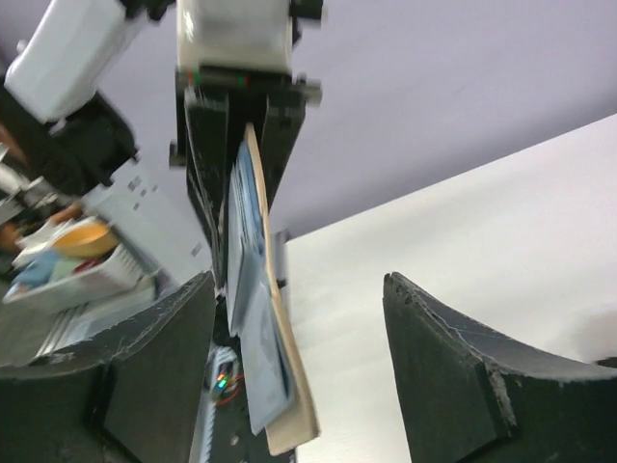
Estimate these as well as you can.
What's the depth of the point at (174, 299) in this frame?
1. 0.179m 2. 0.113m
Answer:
2
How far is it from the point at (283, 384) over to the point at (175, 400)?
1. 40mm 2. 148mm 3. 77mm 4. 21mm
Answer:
3
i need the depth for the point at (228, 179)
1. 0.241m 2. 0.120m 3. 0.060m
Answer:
1
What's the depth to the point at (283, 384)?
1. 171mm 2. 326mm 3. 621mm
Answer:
1
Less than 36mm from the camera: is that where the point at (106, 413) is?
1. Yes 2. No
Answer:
2
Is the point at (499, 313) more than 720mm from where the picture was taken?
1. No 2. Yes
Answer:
1
